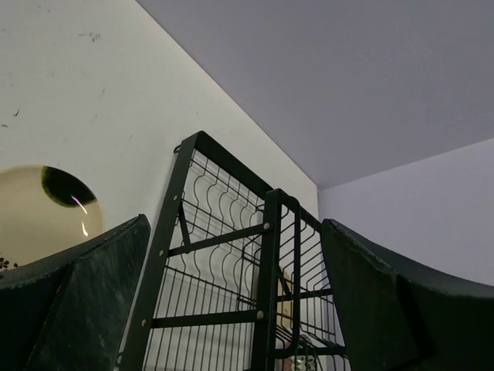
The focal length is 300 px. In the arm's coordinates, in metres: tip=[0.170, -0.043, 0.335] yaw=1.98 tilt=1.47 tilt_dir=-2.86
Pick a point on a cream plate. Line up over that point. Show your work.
Cream plate: pixel (50, 212)
Where the gripper would land: left of the picture
Error right in the picture ≈ 0.020 m
Error up in the picture ≈ 0.101 m
Picture right, in the arm's axes = (cos(yaw), sin(yaw)) = (cos(1.98), sin(1.98)) = (-0.398, 0.917)
Picture up, in the arm's axes = (-sin(yaw), cos(yaw)) = (-0.917, -0.398)
Move = error right · picture right + error up · picture up = 0.020 · (-0.398, 0.917) + 0.101 · (-0.917, -0.398) = (-0.101, -0.022) m
Goal = tip + move = (0.170, -0.043) + (-0.101, -0.022) = (0.069, -0.065) m
Length of the move = √((-0.101)² + (-0.022)²) = 0.103 m
Lined up before the move (within 0.02 m)? 0.103 ≥ 0.02, so no
